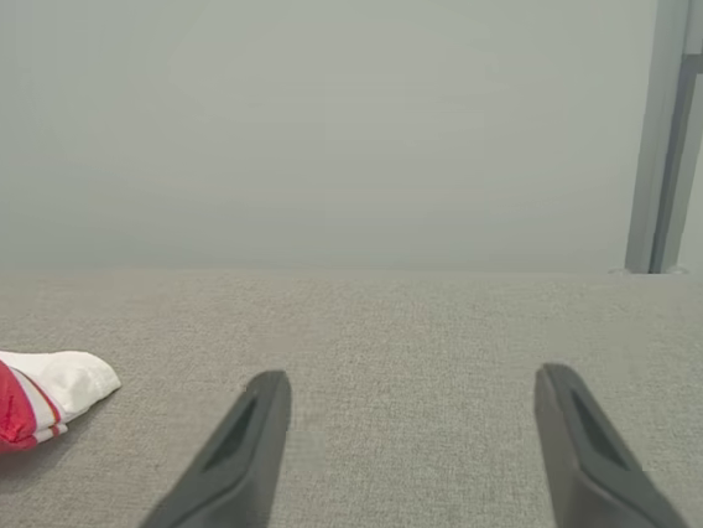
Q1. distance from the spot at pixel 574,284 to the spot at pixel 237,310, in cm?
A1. 24.3

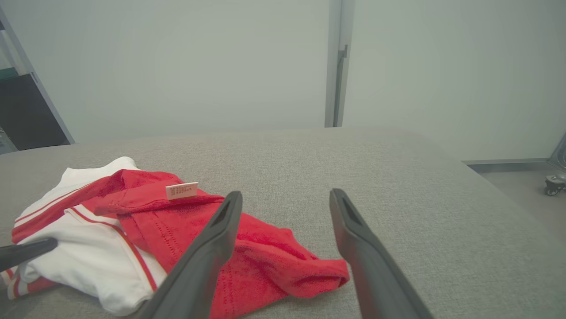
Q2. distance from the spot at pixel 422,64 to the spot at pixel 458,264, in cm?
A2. 71.2

